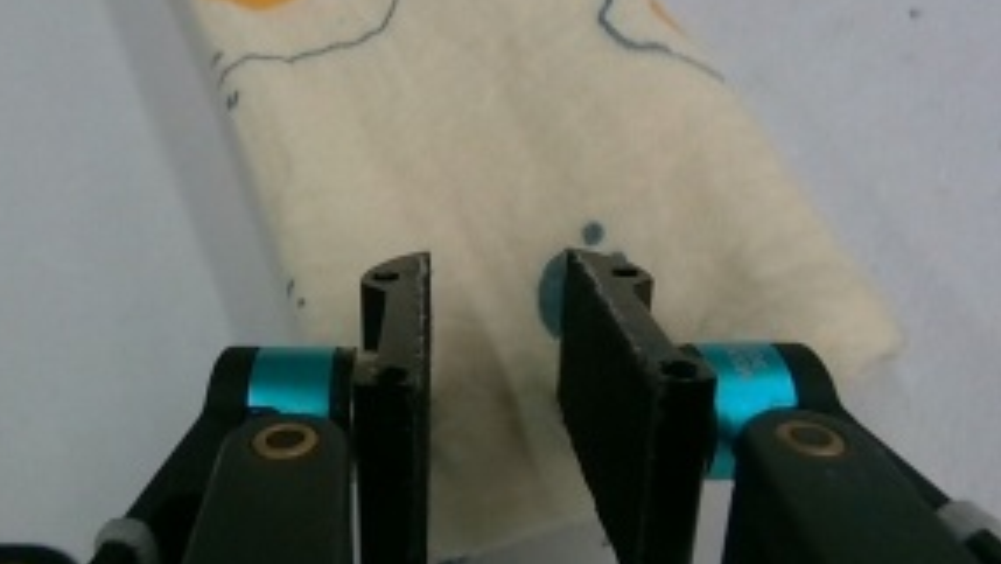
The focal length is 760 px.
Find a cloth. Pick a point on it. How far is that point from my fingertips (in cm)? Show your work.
Where the fingertips would meet: at (479, 334), depth ≈ 11.2 cm
Cloth: at (488, 117), depth ≈ 13.0 cm
Ahead = object depth - fingertip depth = 13.0 - 11.2 = 1.8 cm
Right of the fingertips ≈ 0.3 cm
Down from the fingertips ≈ -3.6 cm
Distance = sqrt(ahead^2 + right^2 + down^2) = sqrt(1.8^2 + 0.3^2 + (-3.6)^2) = 4.0 cm
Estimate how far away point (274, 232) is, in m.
0.13
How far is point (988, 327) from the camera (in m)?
0.11
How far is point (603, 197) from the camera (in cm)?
11.4
